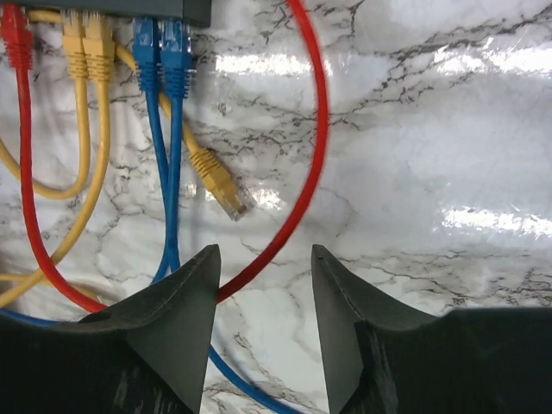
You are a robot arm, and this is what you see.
**For alignment with the red plug at pixel 18,36, is a left correction of the hand required?**
yes

**How far in front of the end effector tip, along its axis, is the yellow plug at pixel 217,180 in centimeters?**
4.7 cm

**Which way is the yellow plug at pixel 217,180 from the fingertips, left or right, and how far in centimeters?**
left 2.6 cm

